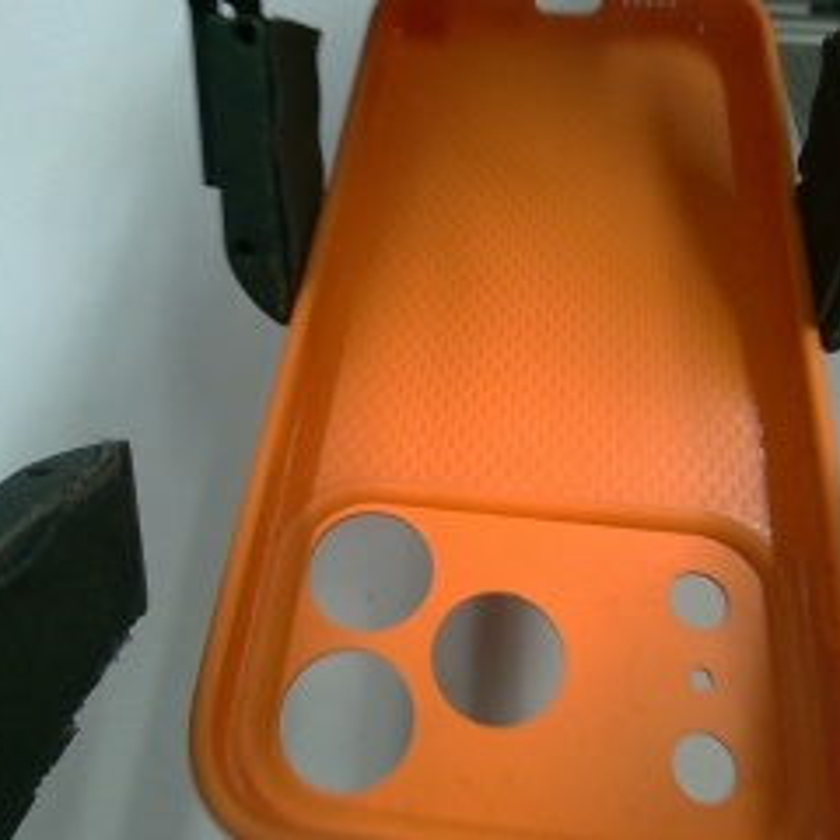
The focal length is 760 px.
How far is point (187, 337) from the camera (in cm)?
21.1
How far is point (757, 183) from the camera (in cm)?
12.7
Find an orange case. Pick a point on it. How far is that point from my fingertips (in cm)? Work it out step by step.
Where the fingertips would meet: pixel (502, 470), depth ≈ 11.4 cm
Orange case: pixel (547, 393), depth ≈ 11.2 cm
Ahead = object depth − fingertip depth = 11.2 − 11.4 = -0.2 cm
Right of the fingertips ≈ 0.7 cm
Down from the fingertips ≈ -1.1 cm
Distance = √(ahead² + right² + down²) = √((-0.2)² + 0.7² + (-1.1)²) = 1.3 cm
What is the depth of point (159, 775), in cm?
16.2
